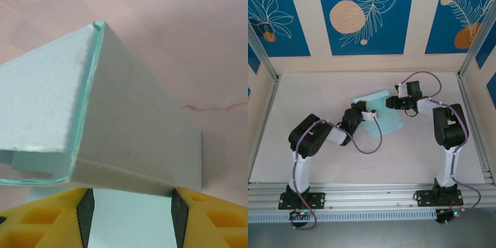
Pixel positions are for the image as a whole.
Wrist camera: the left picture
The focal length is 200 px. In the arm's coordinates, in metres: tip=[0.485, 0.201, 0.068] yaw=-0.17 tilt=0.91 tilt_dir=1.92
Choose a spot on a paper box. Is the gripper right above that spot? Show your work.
Paper box: at (130, 129)
Spot straight below the gripper: (173, 192)
Error right in the image ≈ 0.018 m (measured in the arm's xy plane; from this camera angle, the point appears left of the landing spot)
Error up in the image ≈ 0.023 m
Image right, in the arm's axes = (cos(yaw), sin(yaw)) = (cos(-0.17), sin(-0.17)) = (0.986, -0.169)
Image up, in the arm's axes = (-sin(yaw), cos(yaw)) = (0.169, 0.986)
Move = error right * image right + error up * image up = 0.018 * (0.986, -0.169) + 0.023 * (0.169, 0.986) = (0.022, 0.020) m
Goal = tip + move = (0.485, 0.201) + (0.022, 0.020) = (0.507, 0.221) m
Distance to move = sqrt(0.022^2 + 0.020^2) = 0.030 m
Lined up (within 0.02 m)? 0.030 >= 0.02, so no
